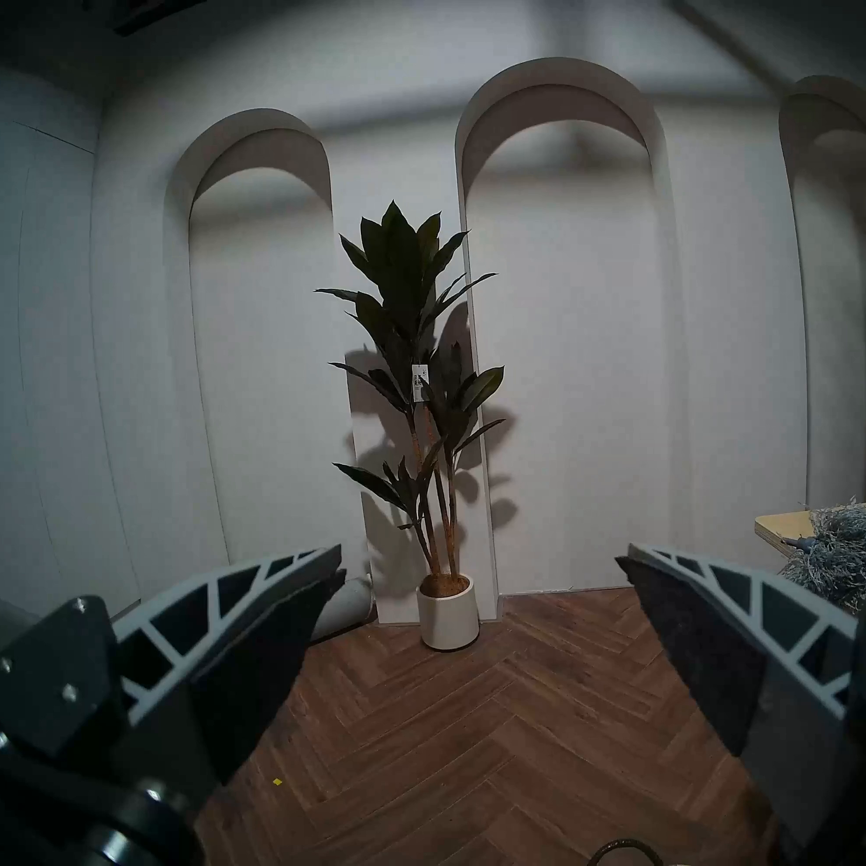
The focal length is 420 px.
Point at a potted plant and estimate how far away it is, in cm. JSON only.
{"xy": [428, 386], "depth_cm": 143.7}
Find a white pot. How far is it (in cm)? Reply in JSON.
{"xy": [448, 620], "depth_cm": 148.4}
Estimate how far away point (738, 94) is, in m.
1.410
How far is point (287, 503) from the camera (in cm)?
187.0
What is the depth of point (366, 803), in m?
0.873
